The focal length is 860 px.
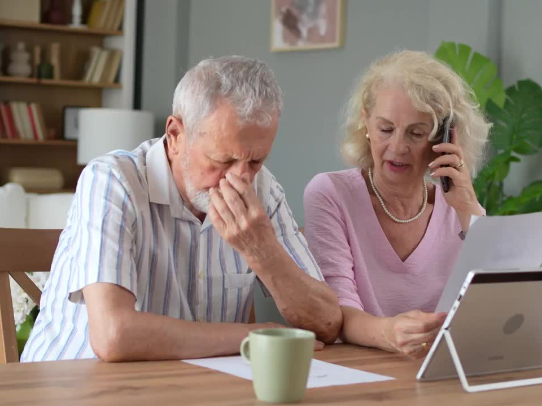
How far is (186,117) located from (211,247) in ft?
0.98

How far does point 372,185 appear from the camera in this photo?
2.23 meters

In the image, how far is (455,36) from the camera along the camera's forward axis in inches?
161

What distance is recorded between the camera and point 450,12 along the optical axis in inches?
162

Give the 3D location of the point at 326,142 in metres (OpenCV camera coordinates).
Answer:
(0.32, -0.34, 4.95)

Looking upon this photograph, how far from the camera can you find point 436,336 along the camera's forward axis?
1456 mm

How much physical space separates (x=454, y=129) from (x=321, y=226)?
0.44 meters

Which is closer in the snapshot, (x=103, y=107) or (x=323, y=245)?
(x=323, y=245)

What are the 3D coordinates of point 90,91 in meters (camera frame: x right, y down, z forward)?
(-1.35, -0.84, 6.52)

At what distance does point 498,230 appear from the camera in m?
1.38

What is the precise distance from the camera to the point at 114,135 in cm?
562

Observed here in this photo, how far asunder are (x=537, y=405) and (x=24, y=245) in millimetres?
1134

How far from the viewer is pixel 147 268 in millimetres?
1683

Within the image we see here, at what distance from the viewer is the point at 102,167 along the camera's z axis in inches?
64.7

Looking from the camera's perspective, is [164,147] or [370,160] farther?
[370,160]

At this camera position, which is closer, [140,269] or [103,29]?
[140,269]

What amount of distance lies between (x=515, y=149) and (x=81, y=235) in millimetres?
2492

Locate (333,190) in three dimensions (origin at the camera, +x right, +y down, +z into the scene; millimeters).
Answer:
(155, -30, 2128)

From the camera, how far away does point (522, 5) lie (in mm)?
3868

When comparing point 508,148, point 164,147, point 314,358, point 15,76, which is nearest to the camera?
point 314,358

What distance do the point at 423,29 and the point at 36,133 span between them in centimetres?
297

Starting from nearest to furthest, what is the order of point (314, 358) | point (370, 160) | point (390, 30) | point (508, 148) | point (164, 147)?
1. point (314, 358)
2. point (164, 147)
3. point (370, 160)
4. point (508, 148)
5. point (390, 30)

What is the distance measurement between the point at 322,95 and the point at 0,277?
3.38m
